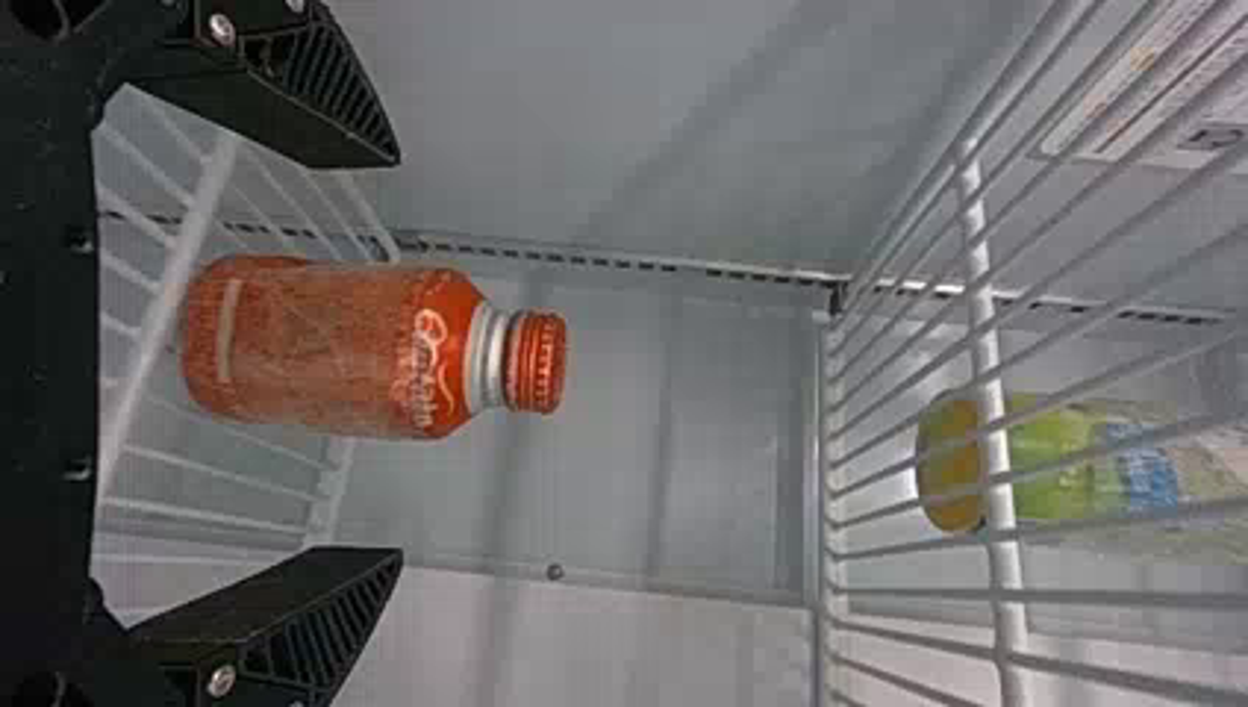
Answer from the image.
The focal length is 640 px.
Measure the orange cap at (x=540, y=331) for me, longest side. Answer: 1.4 inches
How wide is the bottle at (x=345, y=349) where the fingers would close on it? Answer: 2.3 inches
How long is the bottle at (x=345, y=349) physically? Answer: 5.0 inches
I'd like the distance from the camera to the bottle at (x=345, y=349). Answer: 8.3 inches
